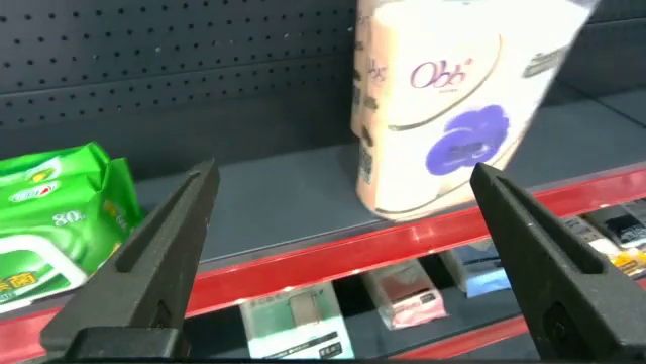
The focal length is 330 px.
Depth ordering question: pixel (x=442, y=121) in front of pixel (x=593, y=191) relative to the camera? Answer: yes
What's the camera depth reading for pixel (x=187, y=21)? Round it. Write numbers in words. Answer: sixteen inches
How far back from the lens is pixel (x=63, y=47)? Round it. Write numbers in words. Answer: sixteen inches
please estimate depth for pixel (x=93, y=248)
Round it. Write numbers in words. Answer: ten inches
